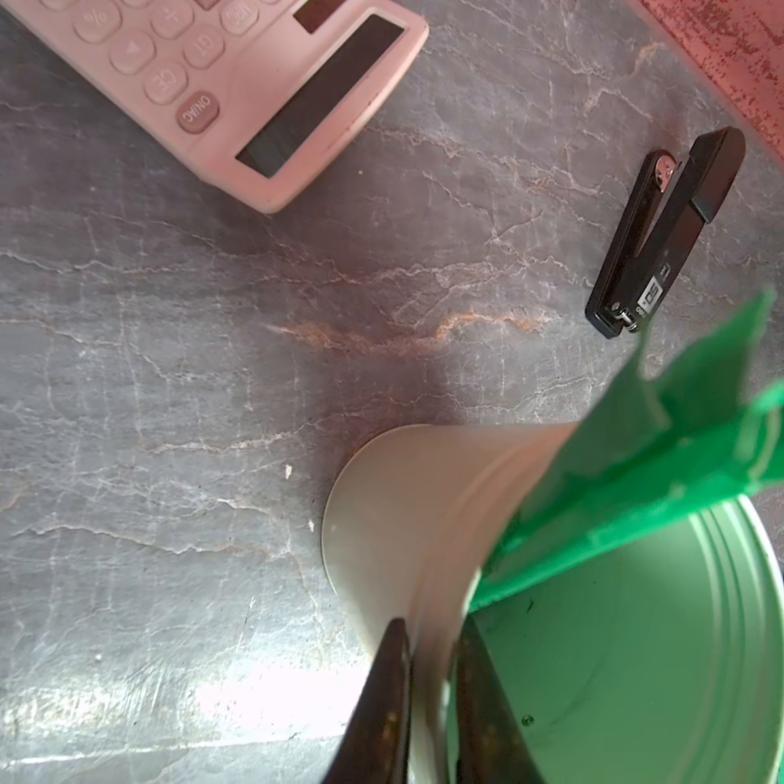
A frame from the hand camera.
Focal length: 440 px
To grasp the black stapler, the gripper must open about 5.7 centimetres.
